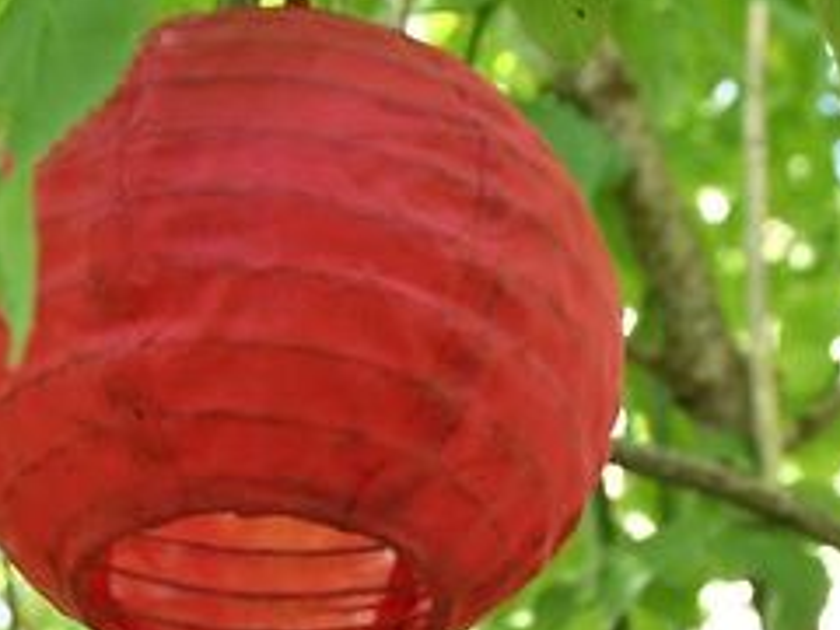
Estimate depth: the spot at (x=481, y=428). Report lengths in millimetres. 1061 mm
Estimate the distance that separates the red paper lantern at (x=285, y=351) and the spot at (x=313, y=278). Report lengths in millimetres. 20 mm
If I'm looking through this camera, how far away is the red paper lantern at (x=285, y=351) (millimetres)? 1027 mm
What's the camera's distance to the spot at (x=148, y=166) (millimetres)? 1036 mm
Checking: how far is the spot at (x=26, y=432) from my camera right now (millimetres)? 1061 mm
